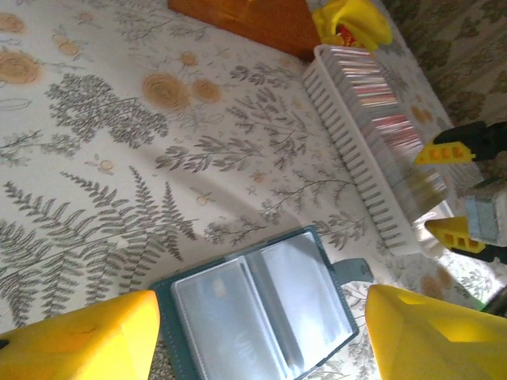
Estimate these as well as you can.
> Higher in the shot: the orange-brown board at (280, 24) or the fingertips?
the orange-brown board at (280, 24)
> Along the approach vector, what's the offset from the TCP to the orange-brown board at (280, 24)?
approx. 37.4 centimetres
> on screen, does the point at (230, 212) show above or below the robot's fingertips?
above
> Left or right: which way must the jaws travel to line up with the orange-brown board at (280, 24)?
right
